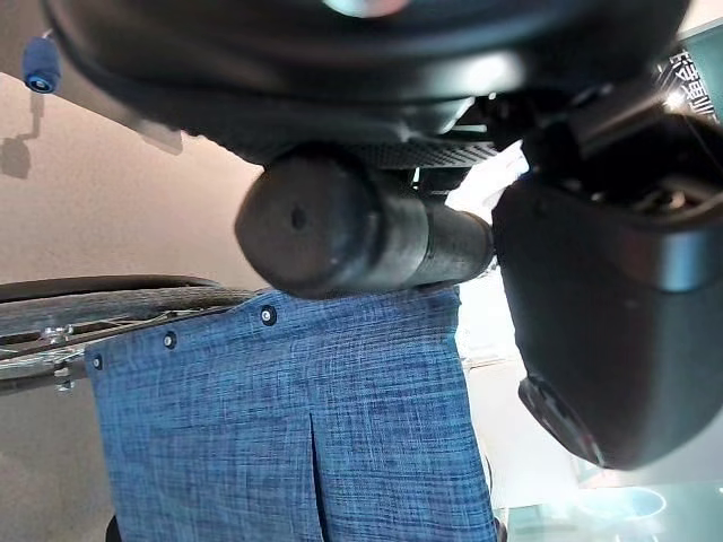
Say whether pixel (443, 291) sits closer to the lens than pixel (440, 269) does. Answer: no
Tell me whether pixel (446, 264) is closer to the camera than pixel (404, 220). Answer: no
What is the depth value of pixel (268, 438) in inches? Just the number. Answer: 8
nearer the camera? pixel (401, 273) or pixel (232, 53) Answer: pixel (232, 53)
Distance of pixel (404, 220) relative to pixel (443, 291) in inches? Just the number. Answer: 4
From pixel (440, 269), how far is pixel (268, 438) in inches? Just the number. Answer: 7
